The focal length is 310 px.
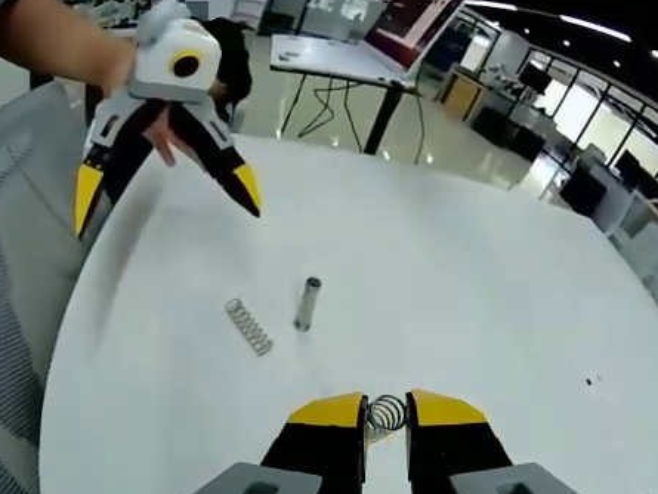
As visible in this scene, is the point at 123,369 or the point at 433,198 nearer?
the point at 123,369

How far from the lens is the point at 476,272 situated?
0.391m

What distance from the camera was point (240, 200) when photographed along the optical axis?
271 millimetres

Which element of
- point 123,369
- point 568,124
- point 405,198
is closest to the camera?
point 123,369

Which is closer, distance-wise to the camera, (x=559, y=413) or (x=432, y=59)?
(x=559, y=413)

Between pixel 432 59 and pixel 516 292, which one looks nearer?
pixel 516 292

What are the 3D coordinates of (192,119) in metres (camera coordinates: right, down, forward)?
(-0.126, -0.114, 0.248)

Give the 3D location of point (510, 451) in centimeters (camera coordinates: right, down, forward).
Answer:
(15.7, 18.7, 20.3)

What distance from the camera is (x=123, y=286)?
9.70 inches

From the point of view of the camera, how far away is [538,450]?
203 millimetres

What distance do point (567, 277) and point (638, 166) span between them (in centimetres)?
497.7

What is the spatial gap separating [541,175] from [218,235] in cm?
523.2

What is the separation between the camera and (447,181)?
0.595 meters

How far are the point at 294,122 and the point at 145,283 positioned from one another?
2.506 m

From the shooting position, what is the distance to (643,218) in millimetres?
1297

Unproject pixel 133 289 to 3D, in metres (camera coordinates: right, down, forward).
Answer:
(-0.183, 0.036, 0.248)

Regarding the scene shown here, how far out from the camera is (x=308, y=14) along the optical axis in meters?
4.218

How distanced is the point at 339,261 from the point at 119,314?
9.21 inches

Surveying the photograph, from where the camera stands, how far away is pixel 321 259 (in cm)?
33.9

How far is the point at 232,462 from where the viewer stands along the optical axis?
0.169 meters

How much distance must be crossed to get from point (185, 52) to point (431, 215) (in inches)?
16.01

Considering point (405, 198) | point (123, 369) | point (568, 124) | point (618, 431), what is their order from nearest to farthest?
point (123, 369) < point (618, 431) < point (405, 198) < point (568, 124)

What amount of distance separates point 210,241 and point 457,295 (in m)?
0.287
